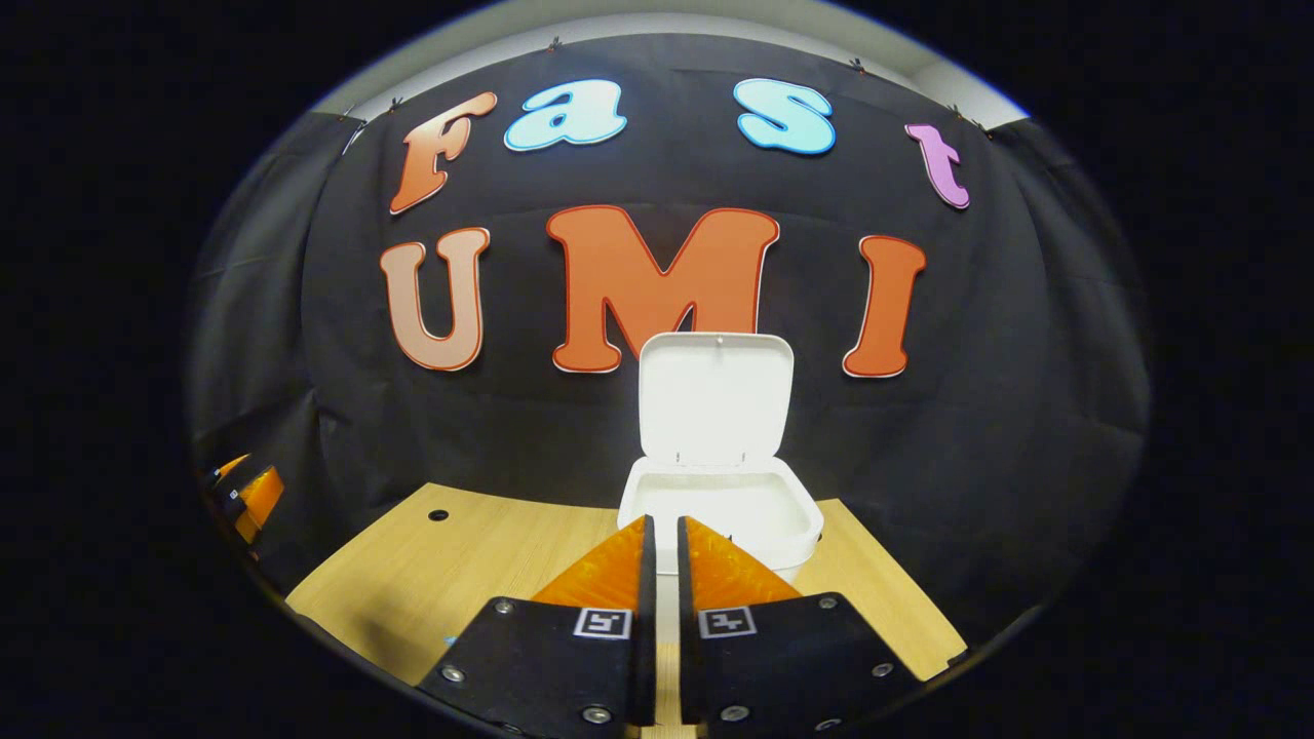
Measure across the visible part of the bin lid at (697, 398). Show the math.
Real size: about 18.3 cm
Edge pixels: (639, 396), (789, 402)
Size in pixels = sqrt((789 - 639)^2 + (402 - 396)^2) = 150 px
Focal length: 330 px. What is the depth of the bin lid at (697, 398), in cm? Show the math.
Depth = focal length * real size / size in pixels = 330 * 18.3 / 150 = 40.3 cm
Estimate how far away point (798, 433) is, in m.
0.558
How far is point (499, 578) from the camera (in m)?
0.409
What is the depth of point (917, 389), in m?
0.512
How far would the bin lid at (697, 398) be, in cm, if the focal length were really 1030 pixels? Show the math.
Depth = focal length * real size / size in pixels = 1030 * 18.3 / 150 = 125.7 cm
